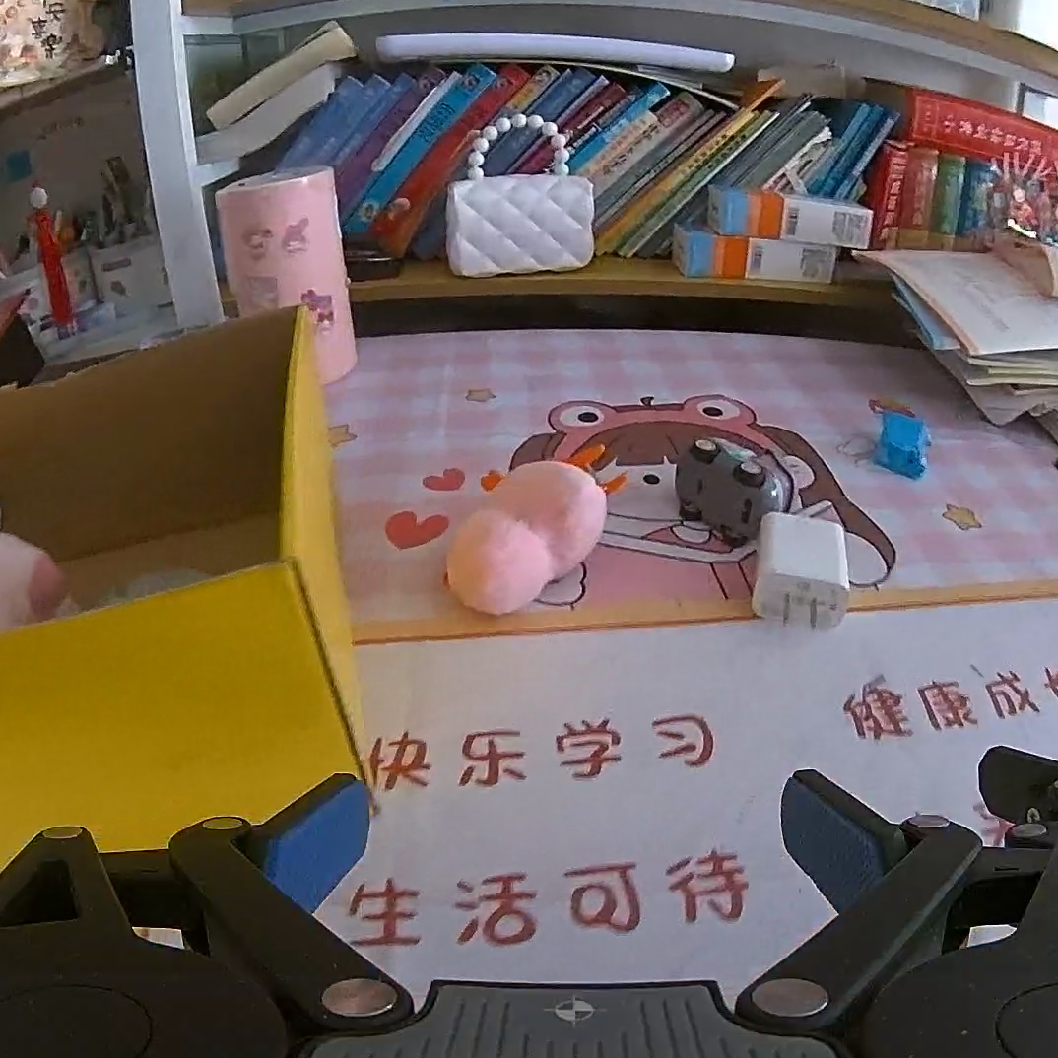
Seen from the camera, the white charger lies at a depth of 32.6 cm.
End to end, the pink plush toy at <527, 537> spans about 7.6 cm.
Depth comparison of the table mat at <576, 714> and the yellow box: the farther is the table mat.
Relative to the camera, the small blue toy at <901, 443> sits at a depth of 43.6 cm.
